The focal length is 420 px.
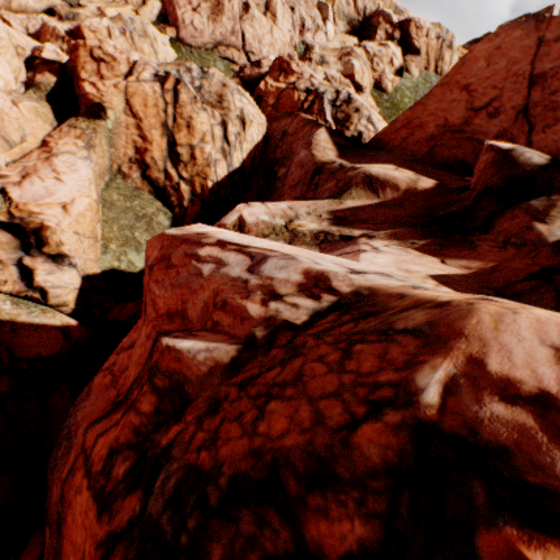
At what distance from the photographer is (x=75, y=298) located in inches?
642

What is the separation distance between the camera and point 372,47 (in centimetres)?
5055

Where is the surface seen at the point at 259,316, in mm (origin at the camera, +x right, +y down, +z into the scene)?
(-352, 622, 7143)

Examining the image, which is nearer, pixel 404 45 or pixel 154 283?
pixel 154 283

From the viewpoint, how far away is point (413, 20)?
174 feet

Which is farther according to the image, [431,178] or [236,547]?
[431,178]

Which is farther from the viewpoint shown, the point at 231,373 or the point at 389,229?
the point at 389,229

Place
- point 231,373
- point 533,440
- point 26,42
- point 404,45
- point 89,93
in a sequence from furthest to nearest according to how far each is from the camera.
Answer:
1. point 404,45
2. point 26,42
3. point 89,93
4. point 231,373
5. point 533,440

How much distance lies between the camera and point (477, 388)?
3.97 metres

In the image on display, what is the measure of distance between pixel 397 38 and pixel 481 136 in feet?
121

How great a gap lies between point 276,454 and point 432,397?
1695 millimetres

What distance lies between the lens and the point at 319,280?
7.65 metres

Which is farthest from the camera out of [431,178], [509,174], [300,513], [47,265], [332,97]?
[332,97]

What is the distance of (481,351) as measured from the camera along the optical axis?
427cm

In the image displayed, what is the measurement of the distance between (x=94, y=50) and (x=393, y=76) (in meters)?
37.3

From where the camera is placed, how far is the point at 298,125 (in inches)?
1099

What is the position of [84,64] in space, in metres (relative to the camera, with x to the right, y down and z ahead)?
(-11.13, -12.26, 23.61)

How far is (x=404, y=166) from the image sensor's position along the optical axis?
20.0 m

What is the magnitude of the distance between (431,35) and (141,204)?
50382mm

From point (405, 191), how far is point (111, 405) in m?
14.0

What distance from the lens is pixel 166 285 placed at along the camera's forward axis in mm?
9275

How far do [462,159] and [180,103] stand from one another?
54.7ft

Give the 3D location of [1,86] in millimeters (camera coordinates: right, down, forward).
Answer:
(-14423, -10035, 21593)
